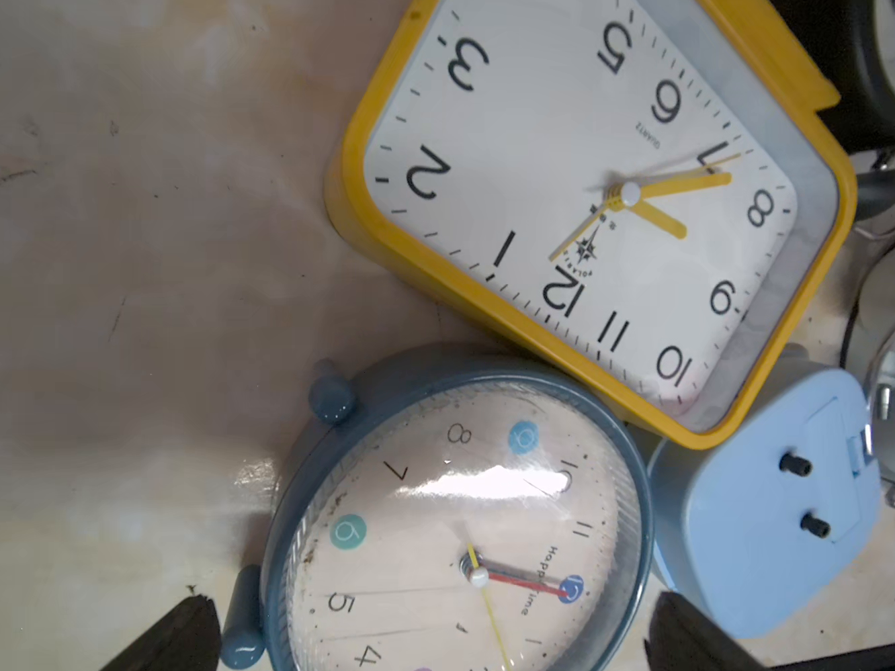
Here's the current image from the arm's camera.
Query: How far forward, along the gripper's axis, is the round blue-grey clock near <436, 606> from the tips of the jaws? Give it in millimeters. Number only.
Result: 30
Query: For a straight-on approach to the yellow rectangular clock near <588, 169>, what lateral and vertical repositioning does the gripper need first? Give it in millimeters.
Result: right by 45, up by 78
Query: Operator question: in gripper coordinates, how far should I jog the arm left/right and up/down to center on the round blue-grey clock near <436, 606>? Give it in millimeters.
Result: right by 3, down by 35
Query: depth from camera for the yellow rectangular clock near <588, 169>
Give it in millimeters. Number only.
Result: 125
